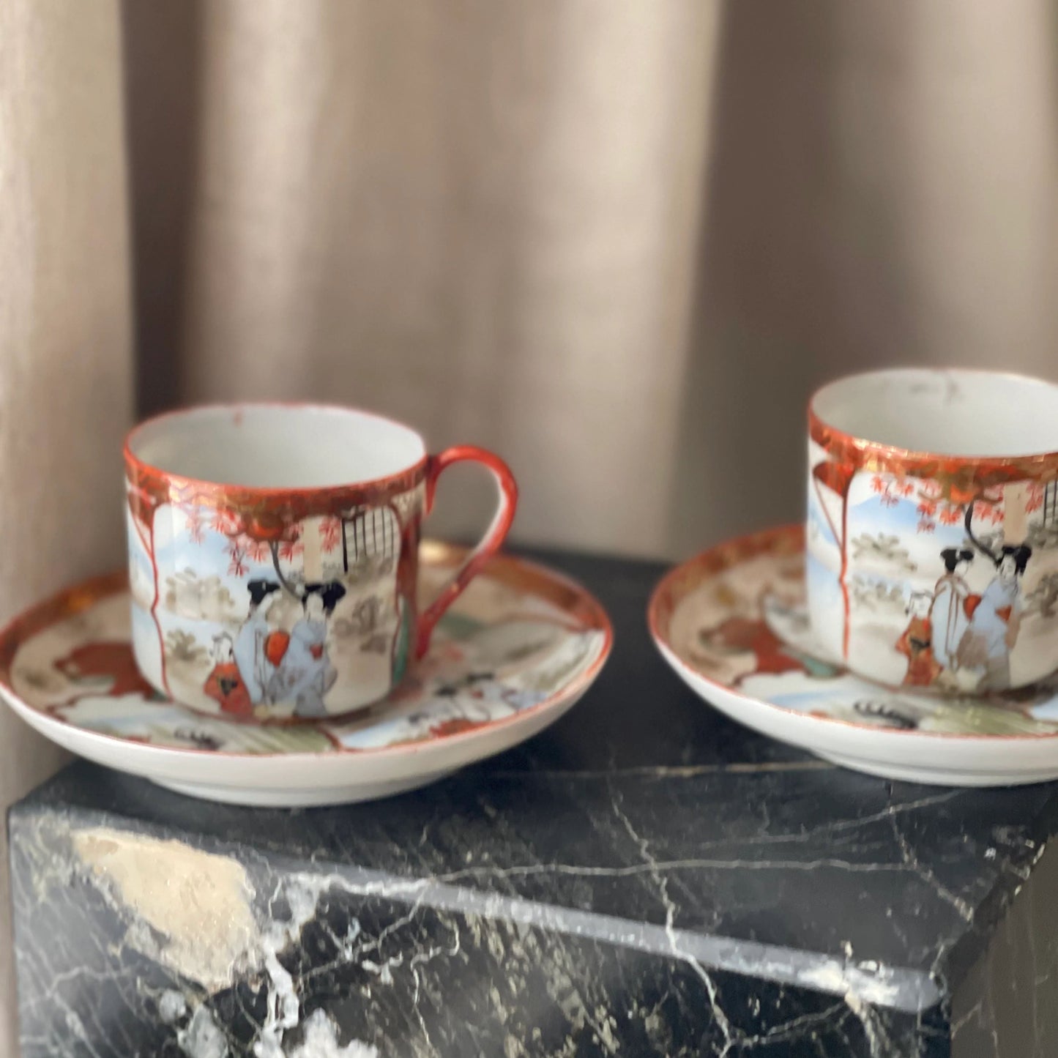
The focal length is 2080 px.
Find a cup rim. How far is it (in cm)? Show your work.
Pixel: (272, 491)
Edge pixels: (121, 446), (428, 461)
Size in the image = √((428 − 121)² + (461 − 446)²) = 307 px
Real size ≈ 6.1 cm
Distance = focal length × real size / size in the image = 2080 × 6.1 / 307 = 41.3 cm
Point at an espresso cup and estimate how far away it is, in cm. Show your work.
Pixel: (283, 556)
Edge pixels: (135, 598), (515, 490)
Size in the image = √((515 − 135)² + (598 − 490)²) = 395 px
Real size ≈ 8.0 cm
Distance = focal length × real size / size in the image = 2080 × 8.0 / 395 = 42.1 cm
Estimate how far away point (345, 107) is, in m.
0.523
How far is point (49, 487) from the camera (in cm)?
46.3
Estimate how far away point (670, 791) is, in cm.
42.2
